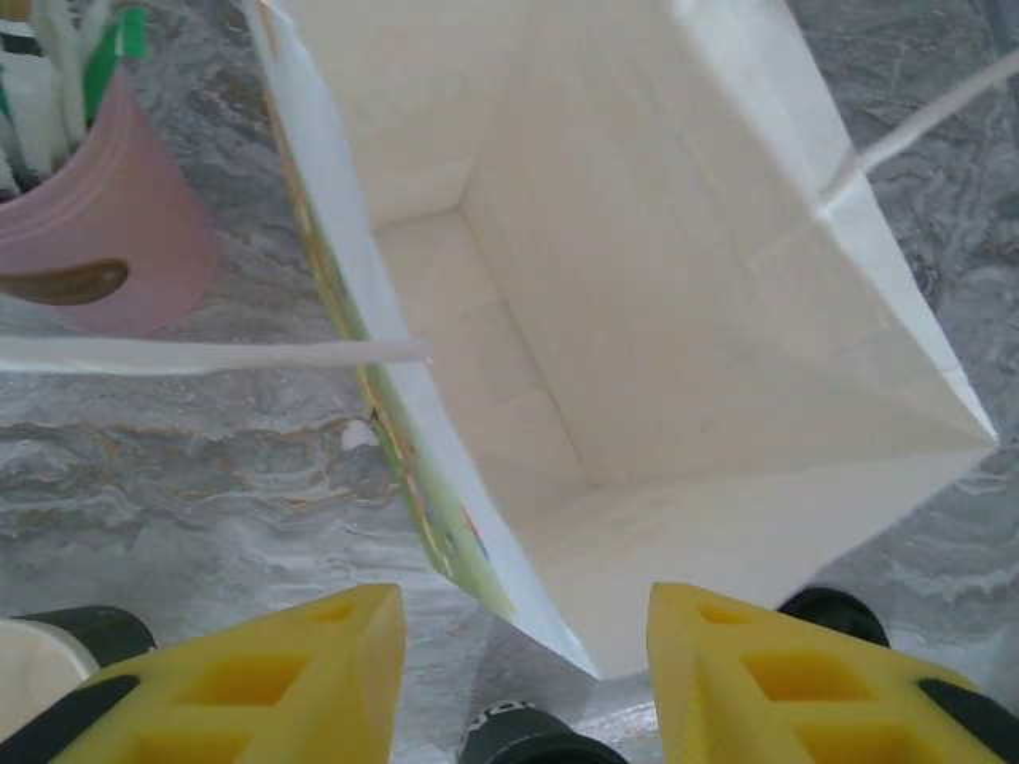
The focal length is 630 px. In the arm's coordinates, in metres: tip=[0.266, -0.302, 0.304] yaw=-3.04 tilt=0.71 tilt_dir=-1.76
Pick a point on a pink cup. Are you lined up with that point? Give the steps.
Pink cup: pixel (96, 223)
Spot straight below the gripper: (410, 550)
Gap right in the image ≈ -0.137 m
Gap up in the image ≈ 0.131 m
Image right, in the arm's axes = (cos(yaw), sin(yaw)) = (cos(-3.04), sin(-3.04)) = (-0.995, -0.101)
Image up, in the arm's axes = (-sin(yaw), cos(yaw)) = (0.101, -0.995)
Move = gap right · image right + gap up · image up = -0.137 · (-0.995, -0.101) + 0.131 · (0.101, -0.995) = (0.150, -0.117) m
Goal = tip + move = (0.266, -0.302) + (0.150, -0.117) = (0.416, -0.419) m
Length of the move = √(0.150² + (-0.117)²) = 0.190 m
Lined up (within 0.02 m)? 0.190 ≥ 0.02, so no
